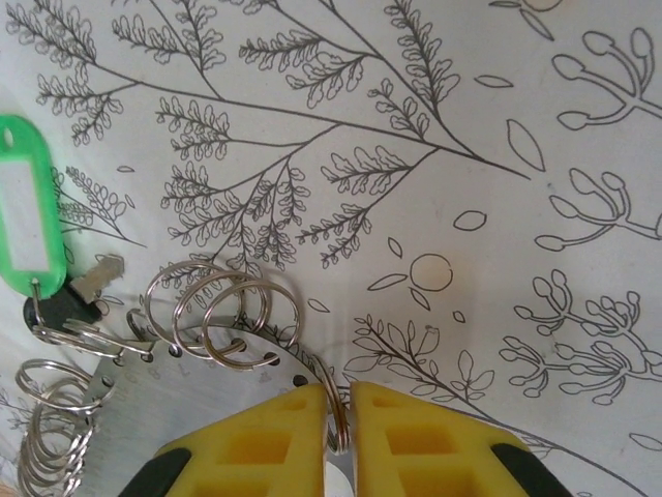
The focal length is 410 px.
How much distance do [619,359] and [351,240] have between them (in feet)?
0.199

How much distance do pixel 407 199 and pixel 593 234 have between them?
1.42 inches

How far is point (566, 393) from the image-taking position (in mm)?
87

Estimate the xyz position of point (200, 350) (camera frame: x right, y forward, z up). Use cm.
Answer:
(-3.6, 10.7, -2.7)

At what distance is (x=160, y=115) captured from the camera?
93 millimetres

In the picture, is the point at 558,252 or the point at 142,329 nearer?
the point at 558,252

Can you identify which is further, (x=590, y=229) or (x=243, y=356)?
(x=243, y=356)

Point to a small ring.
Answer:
(321, 371)

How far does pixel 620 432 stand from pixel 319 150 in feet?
0.293

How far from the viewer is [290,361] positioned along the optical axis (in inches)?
4.08

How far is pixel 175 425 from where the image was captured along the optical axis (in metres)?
0.120

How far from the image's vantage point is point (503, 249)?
8.2 centimetres

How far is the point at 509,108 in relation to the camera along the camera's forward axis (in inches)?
2.91

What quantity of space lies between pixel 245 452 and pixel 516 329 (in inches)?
2.35

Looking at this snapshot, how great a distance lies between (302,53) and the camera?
0.264ft

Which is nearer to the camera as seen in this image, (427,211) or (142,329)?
(427,211)

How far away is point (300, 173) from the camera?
0.289 feet

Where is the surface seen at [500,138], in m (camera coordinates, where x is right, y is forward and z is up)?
(0.031, 0.076, 0.021)
